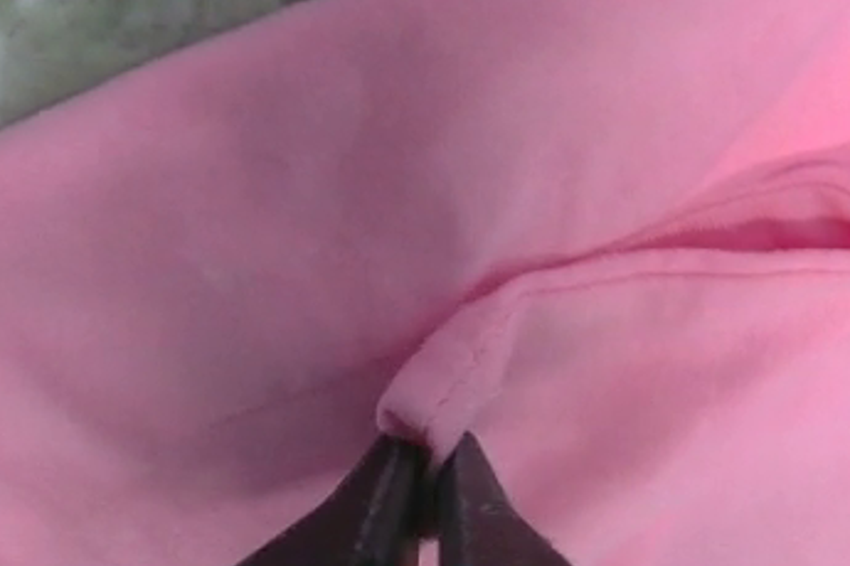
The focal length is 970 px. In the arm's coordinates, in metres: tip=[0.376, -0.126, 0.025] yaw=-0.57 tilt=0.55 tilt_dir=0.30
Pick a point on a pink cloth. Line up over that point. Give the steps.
Pink cloth: pixel (718, 107)
Going straight down, the gripper lands at: (417, 424)
Error right in the image ~ 0.046 m
Error up in the image ~ 0.049 m
Image right, in the arm's axes = (cos(yaw), sin(yaw)) = (cos(-0.57), sin(-0.57)) = (0.842, -0.540)
Image up, in the arm's axes = (-sin(yaw), cos(yaw)) = (0.540, 0.842)
Move = error right * image right + error up * image up = 0.046 * (0.842, -0.540) + 0.049 * (0.540, 0.842) = (0.065, 0.016) m
Goal = tip + move = (0.376, -0.126) + (0.065, 0.016) = (0.441, -0.110) m
Length of the move = sqrt(0.065**2 + 0.016**2) = 0.067 m
Lined up already (within 0.02 m)? 0.067 >= 0.02, so no
